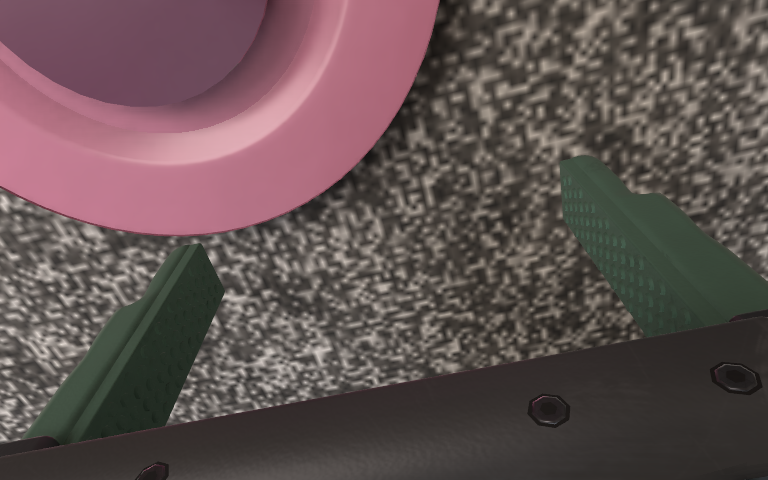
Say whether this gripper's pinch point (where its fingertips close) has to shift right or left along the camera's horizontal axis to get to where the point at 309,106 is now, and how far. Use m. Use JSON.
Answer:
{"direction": "left", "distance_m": 0.038}

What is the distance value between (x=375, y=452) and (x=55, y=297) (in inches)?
14.03

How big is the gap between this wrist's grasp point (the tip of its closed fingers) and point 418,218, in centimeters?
15.7

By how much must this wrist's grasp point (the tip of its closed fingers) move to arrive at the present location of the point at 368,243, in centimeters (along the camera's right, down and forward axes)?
(-0.9, 0.5, 16.4)

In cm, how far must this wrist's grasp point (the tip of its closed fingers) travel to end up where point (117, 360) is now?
7.9

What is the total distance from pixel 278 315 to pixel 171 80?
0.171 meters

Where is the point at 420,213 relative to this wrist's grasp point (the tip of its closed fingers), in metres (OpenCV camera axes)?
(0.024, -0.014, 0.153)

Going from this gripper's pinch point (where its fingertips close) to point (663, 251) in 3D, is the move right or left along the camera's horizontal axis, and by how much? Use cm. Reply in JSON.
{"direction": "right", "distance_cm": 5.6}

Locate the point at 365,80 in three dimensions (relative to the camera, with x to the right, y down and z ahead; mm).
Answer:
(-9, -81, 249)

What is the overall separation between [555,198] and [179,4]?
0.753ft

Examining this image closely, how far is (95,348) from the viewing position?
0.378ft

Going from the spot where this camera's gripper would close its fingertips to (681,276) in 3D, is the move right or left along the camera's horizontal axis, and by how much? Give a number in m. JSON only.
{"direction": "right", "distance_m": 0.055}

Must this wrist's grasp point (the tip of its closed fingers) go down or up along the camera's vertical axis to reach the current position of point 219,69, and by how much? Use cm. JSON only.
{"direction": "up", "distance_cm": 8.0}

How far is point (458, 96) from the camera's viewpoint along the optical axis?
27.0cm

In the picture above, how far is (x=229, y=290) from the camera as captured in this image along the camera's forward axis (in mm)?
334

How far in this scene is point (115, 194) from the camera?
10.97 inches

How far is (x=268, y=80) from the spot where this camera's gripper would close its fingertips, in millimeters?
147

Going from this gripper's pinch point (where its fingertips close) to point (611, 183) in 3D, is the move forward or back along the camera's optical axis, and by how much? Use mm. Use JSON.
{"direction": "back", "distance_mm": 30}

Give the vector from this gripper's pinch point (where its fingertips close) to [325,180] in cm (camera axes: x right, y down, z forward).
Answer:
(-3.2, -3.0, 12.2)

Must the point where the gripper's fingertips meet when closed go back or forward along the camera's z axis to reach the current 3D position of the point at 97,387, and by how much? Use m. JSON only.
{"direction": "back", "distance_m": 0.050}
